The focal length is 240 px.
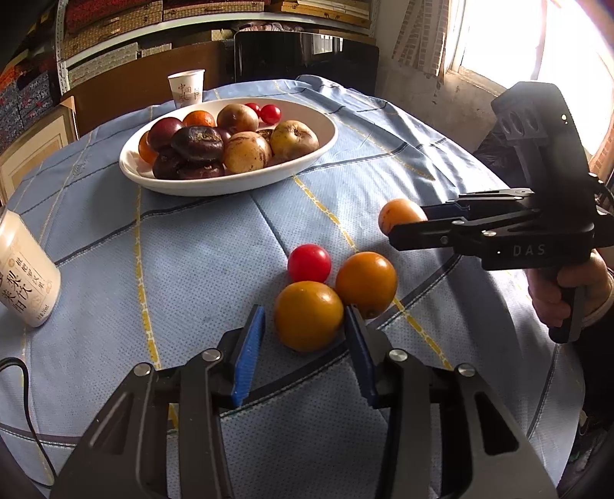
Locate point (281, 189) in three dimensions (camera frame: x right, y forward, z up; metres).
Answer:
(-0.020, 0.214, 0.059)

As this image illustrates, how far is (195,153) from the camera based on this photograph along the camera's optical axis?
0.533 ft

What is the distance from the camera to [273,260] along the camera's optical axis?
16.1 cm

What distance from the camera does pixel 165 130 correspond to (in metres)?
0.165

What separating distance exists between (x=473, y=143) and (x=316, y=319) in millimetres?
1502

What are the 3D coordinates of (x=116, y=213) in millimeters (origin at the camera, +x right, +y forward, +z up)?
(-184, 175, 39)

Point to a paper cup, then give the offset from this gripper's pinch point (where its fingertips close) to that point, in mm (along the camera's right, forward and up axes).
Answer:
[186,88], offset (-212, 181, 333)

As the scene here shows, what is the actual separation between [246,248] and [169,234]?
0.217 ft

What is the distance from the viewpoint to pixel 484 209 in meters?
0.148

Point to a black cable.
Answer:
[26,391]

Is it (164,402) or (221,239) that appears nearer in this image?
(164,402)

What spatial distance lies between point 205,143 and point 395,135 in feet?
0.906

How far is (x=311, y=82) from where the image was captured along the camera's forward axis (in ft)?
1.718

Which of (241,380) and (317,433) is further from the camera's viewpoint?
(317,433)

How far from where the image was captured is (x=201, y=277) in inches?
5.76

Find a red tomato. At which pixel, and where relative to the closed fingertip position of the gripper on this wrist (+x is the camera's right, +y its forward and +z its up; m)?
[309, 263], offset (0.004, 0.006, 0.029)

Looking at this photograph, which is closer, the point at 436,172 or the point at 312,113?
the point at 436,172

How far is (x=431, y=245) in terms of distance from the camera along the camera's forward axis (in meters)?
0.134

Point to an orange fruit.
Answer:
(309, 317)

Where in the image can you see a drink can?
(23, 273)

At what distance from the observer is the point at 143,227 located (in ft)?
0.547

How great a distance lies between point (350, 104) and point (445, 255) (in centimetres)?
41.0
